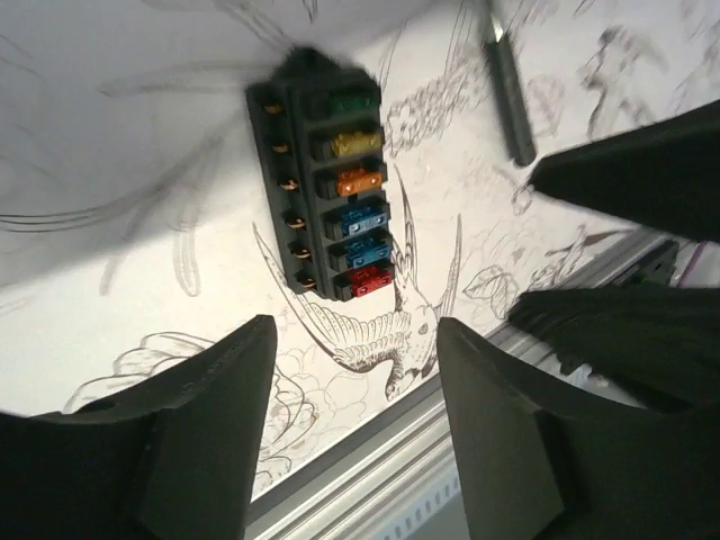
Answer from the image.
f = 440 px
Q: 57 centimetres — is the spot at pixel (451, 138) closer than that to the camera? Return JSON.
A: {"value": true}
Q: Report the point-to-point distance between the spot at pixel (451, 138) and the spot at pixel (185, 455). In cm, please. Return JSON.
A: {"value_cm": 21.2}
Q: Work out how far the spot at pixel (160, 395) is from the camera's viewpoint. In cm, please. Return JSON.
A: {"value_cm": 8.1}
